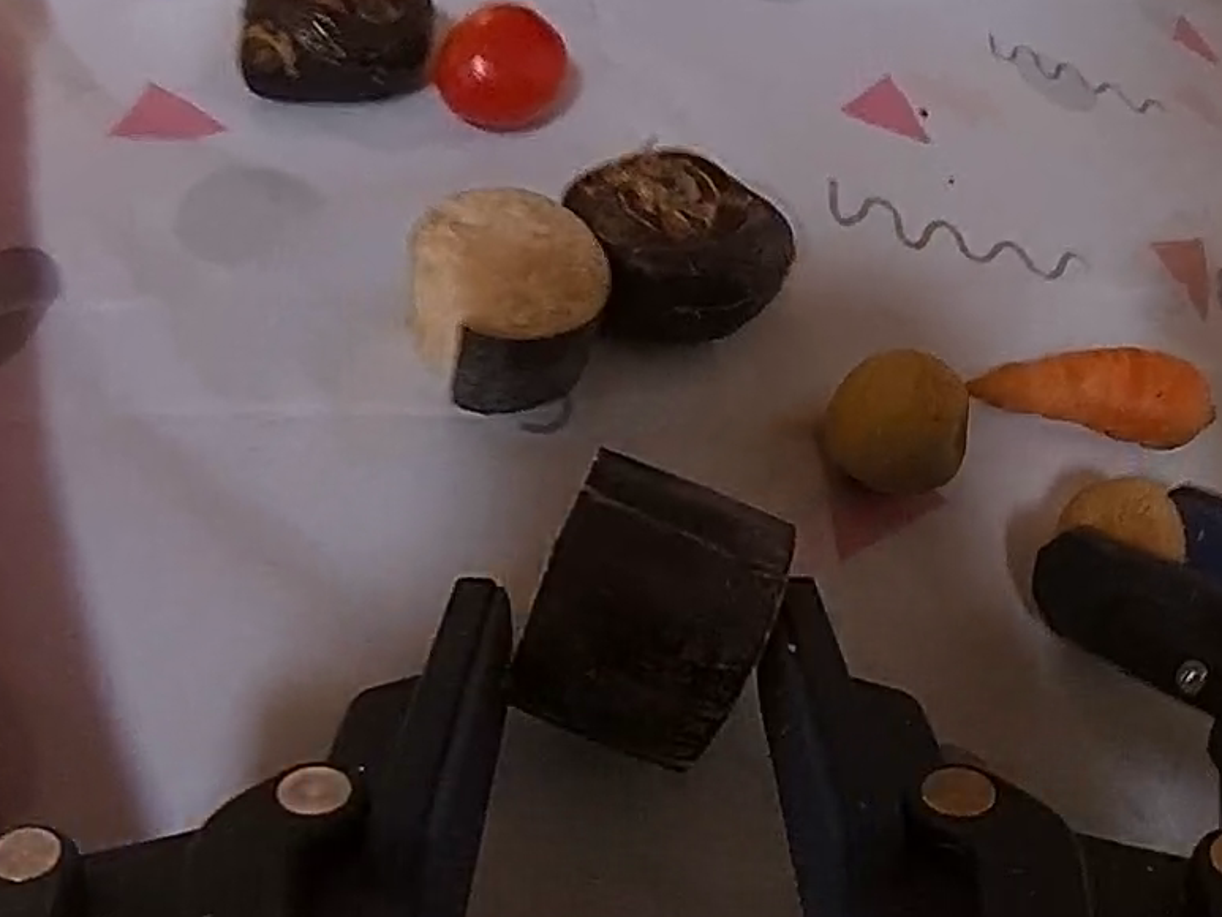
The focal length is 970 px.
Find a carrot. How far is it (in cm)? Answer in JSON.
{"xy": [1124, 391], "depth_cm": 17.5}
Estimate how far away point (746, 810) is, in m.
0.124
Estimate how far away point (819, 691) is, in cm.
9.4
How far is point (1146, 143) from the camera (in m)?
0.266
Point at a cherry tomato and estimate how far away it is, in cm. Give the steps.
Pixel: (500, 62)
Endpoints: (455, 114), (547, 22)
Size in pixels = √((547 − 455)² + (114 − 22)²) = 130 px
Actual size ≈ 2.9 cm
Depth = focal length × actual size ÷ size in pixels = 970 × 2.9 ÷ 130 = 21.6 cm
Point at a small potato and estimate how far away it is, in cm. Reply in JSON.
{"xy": [1132, 505], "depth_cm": 14.6}
